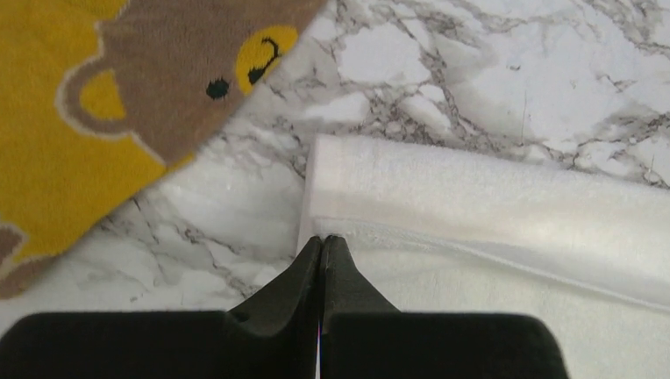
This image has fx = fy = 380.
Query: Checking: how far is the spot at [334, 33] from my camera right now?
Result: ~0.230 m
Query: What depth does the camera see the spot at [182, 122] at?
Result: ~0.197 m
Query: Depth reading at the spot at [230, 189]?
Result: ~0.214 m
